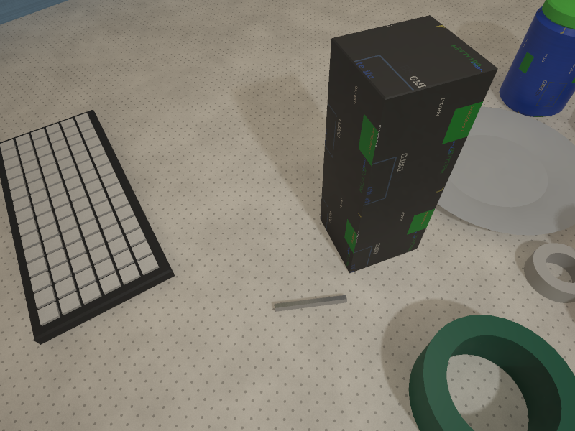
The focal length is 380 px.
the box at [394, 133] or the plate at [513, 176] in front: The box
distance the plate at [513, 176] to the keyboard at [75, 225]: 49.4 cm
far object the keyboard at [75, 225] vs the spot at pixel [178, 41]: The spot at pixel [178, 41]
sensor-to-spot at pixel [562, 21] distance: 42.4 cm
